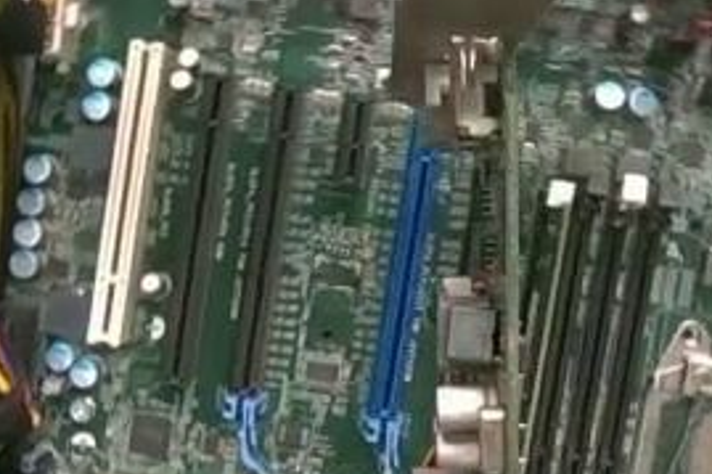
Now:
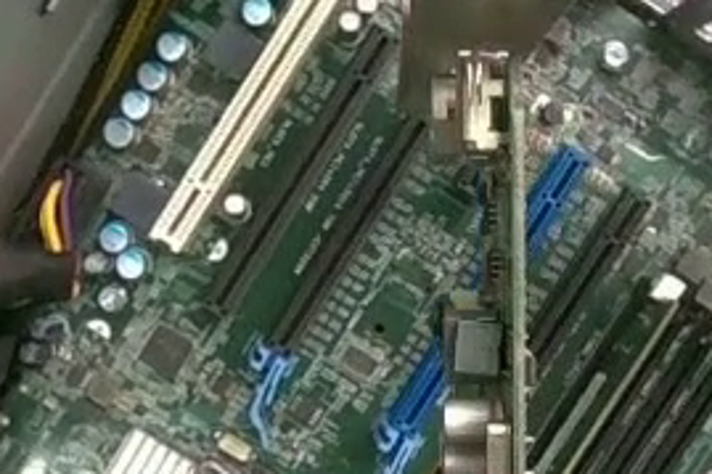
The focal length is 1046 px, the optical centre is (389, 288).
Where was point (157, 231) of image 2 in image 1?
[93, 335]
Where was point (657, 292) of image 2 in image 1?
[552, 200]
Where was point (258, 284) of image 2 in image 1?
[204, 343]
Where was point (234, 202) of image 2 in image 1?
[149, 281]
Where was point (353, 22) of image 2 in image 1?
[184, 78]
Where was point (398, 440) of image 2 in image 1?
[382, 427]
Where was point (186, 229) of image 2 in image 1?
[117, 321]
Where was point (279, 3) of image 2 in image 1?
[114, 90]
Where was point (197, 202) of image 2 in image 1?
[116, 295]
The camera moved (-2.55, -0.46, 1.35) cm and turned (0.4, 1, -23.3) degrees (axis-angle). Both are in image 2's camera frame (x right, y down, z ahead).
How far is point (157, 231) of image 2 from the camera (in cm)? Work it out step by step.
In image 1: (93, 335)
Lens distortion: small
Without the rotation = (93, 335) rotated by (-0.4, -1, 23.3) degrees = (78, 217)
Parallax in x = 78 − 157 = -79 px
Pixels from centre = 78 − 389 = -311 px
Depth = (focal length × move right − pixels from centre × move ahead) ÷ parallax = (1046 × (-2.55) − (-311) × 1.35) ÷ (-79) = (-2667.3 − (-419.85)) ÷ (-79) = -2247.45 ÷ (-79) = 28.4 cm
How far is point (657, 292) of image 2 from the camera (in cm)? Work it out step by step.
In image 1: (552, 200)
Lens distortion: small
Without the rotation = (552, 200) rotated by (-0.4, -1, 23.3) degrees = (554, 275)
Parallax in x = 554 − 657 = -103 px
Pixels from centre = 554 − 389 = 165 px
Depth = (focal length × move right − pixels from centre × move ahead) ÷ parallax = (1046 × (-2.55) − 165 × 1.35) ÷ (-103) = (-2667.3 − 222.75) ÷ (-103) = -2890.05 ÷ (-103) = 28.1 cm
